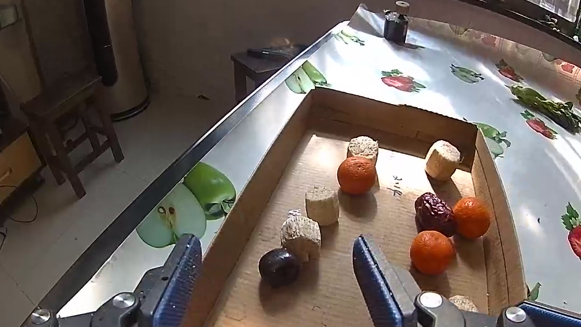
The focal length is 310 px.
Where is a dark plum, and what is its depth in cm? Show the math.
Position in the image: (277, 265)
Endpoints: (265, 282), (293, 254)
Size in the image = sqrt((293 - 265)^2 + (282 - 254)^2) = 40 px
Real size ≈ 2.6 cm
Depth = focal length * real size / size in the image = 310 * 2.6 / 40 = 20.1 cm
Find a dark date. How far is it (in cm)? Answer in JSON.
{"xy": [432, 212], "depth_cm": 21.6}
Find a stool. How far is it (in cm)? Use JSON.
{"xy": [63, 96], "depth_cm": 110.7}
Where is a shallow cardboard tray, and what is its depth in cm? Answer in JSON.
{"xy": [485, 171], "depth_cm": 25.7}
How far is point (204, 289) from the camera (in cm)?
17.2
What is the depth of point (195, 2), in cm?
153.9
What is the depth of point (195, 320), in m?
0.162
